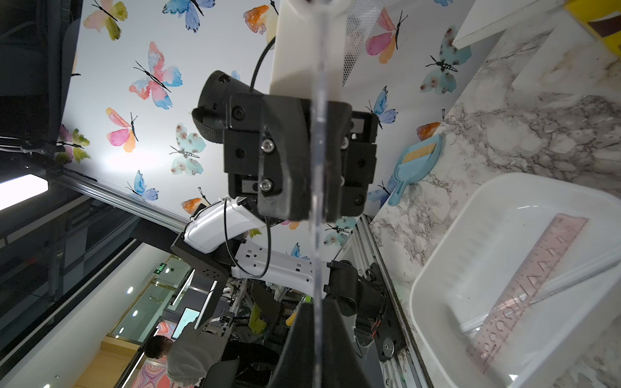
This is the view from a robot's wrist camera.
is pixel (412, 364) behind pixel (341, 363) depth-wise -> Yes.
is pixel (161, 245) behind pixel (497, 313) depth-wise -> Yes.
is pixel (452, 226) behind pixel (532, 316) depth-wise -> Yes.
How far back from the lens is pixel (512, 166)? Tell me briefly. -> In this image, the depth of pixel (512, 166) is roughly 35.3 centimetres.
